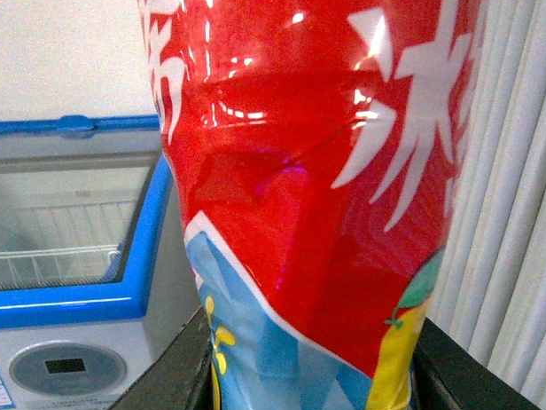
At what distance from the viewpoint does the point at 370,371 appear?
0.206ft

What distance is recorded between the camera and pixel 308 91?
5.5 cm

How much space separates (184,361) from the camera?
0.218 ft

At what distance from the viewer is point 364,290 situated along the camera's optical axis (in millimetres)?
60

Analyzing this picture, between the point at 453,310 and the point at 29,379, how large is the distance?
57.8 centimetres

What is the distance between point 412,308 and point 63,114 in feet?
3.416

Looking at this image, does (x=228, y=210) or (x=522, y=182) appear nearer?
(x=228, y=210)

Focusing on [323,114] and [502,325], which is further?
[502,325]

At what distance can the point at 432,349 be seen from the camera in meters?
0.070

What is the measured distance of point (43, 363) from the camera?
0.369 meters

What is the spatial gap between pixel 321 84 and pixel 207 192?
0.026m

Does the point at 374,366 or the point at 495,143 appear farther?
the point at 495,143

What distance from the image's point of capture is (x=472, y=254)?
18.94 inches

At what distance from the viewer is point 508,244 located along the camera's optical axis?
0.417 metres

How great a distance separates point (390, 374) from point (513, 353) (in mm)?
462

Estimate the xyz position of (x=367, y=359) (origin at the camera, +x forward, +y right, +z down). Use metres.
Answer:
(0.062, 0.017, 0.028)

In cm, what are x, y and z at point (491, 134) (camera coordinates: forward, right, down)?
(42.0, 26.1, -8.4)

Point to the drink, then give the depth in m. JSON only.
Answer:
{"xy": [315, 167], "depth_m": 0.055}
